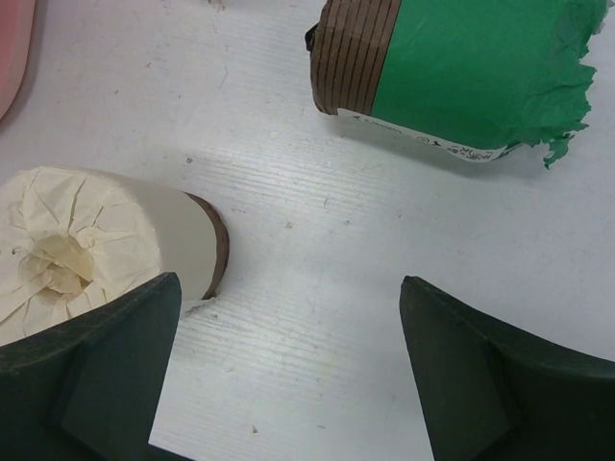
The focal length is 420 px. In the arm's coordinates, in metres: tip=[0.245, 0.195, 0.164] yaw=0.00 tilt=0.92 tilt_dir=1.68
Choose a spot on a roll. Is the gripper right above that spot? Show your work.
Roll: pixel (459, 72)
Where the gripper would land: (323, 262)
Gap right in the image ≈ 0.077 m
Gap up in the image ≈ 0.099 m
Image right, in the arm's axes = (cos(yaw), sin(yaw)) = (cos(0.00), sin(0.00)) = (1.000, 0.000)
Image up, in the arm's axes = (-sin(yaw), cos(yaw)) = (0.000, 1.000)
Move = gap right * image right + gap up * image up = 0.077 * (1.000, 0.000) + 0.099 * (0.000, 1.000) = (0.077, 0.099) m
New position = tip + move = (0.245, 0.195) + (0.077, 0.099) = (0.322, 0.294) m
Distance to move = sqrt(0.077^2 + 0.099^2) = 0.125 m
Lined up (within 0.02 m)? 0.125 >= 0.02, so no
